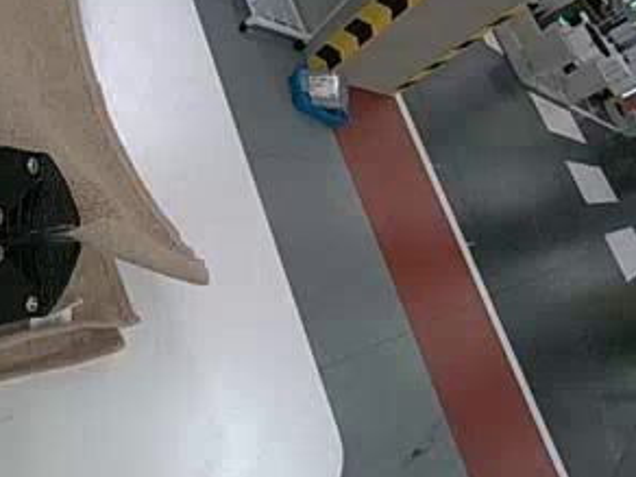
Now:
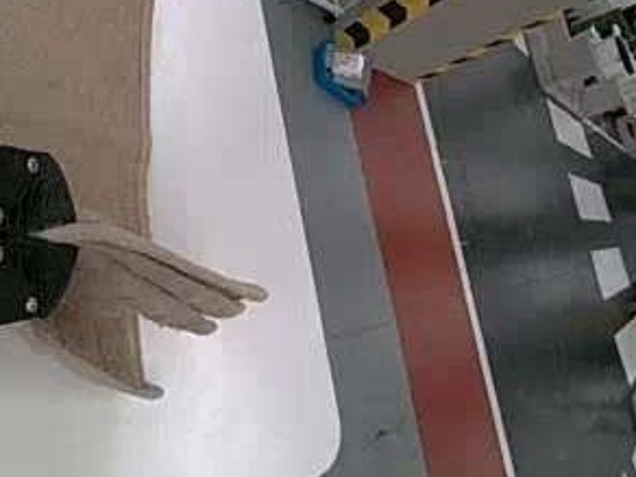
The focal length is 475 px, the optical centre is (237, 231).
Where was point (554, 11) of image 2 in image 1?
[516, 5]
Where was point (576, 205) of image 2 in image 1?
[579, 191]
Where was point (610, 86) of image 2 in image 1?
[590, 70]
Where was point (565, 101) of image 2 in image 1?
[548, 91]
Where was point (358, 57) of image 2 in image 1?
[332, 78]
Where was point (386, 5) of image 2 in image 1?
[351, 24]
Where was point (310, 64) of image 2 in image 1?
[286, 90]
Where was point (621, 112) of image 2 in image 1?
[607, 93]
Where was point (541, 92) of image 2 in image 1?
[522, 85]
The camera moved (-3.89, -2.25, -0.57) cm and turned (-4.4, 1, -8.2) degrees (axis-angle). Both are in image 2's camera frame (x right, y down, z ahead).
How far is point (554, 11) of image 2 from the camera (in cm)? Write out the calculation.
Same point in image 1: (516, 5)
Lens distortion: small
Corrected for the turn = (516, 5) rotated by (4.4, -1, 8.2) degrees = (548, 5)
Shift in x = 548 - 554 = -6 px, too small to triangulate
Estimated depth ~ 229.2 cm
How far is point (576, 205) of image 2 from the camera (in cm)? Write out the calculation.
Same point in image 1: (579, 191)
Lens distortion: small
Corrected for the turn = (579, 191) rotated by (4.4, -1, 8.2) degrees = (573, 203)
Shift in x = 573 - 576 = -3 px, too small to triangulate
Estimated depth ~ 552.0 cm
